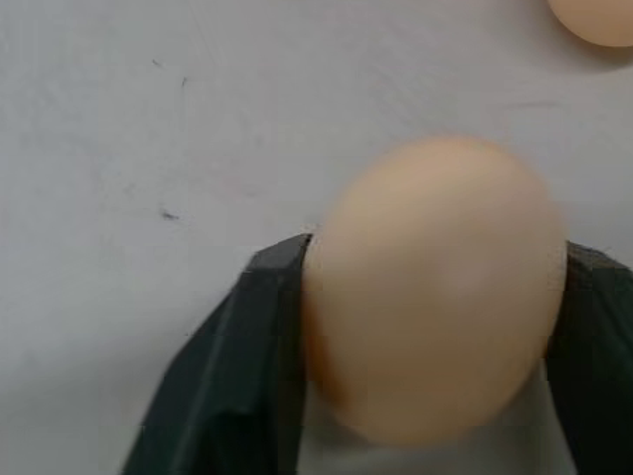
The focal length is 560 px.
What's the 3D distance the surface at (581,163) to the surface at (45,357)?
It comes to 106 mm.
From the camera, how far is the surface at (49,115)?
Around 117 mm.
Estimate how far from the lens the surface at (581,163) is.
Somewhere near 108 mm.
What's the depth to the surface at (155,312)?
Close to 97 mm.
What is the depth value of the surface at (465,413)?
About 77 mm from the camera.
